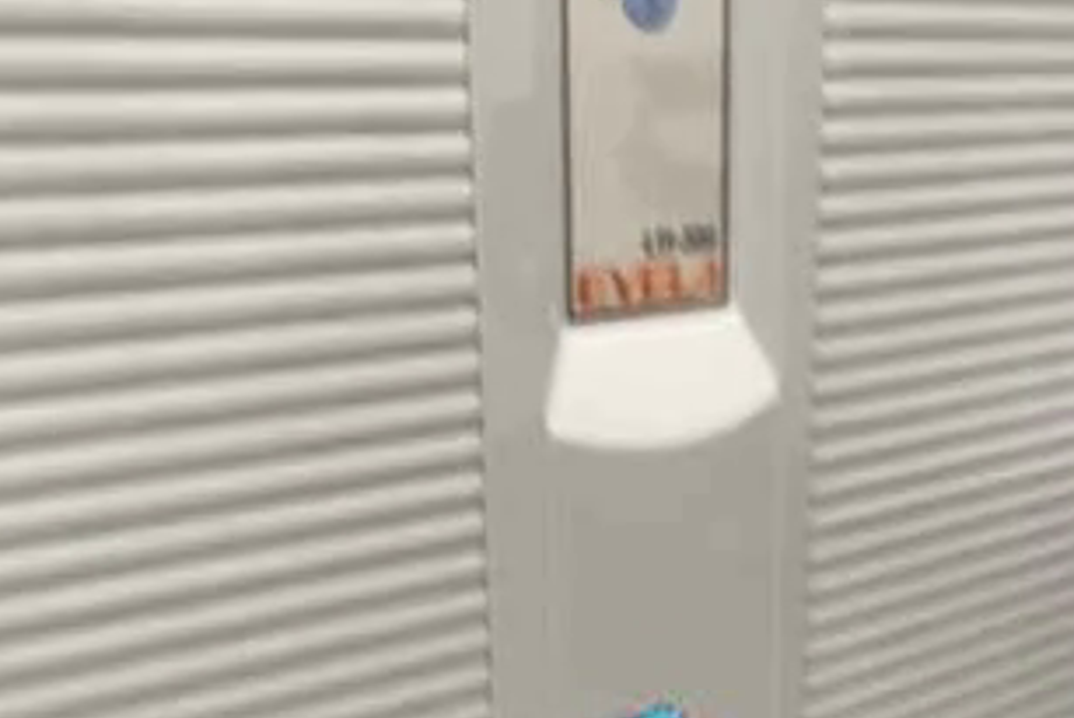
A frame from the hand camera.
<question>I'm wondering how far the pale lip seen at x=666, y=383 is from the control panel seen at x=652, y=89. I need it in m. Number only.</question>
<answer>0.050</answer>
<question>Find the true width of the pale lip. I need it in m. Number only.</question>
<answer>0.024</answer>
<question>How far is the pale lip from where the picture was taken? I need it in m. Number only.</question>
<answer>0.280</answer>
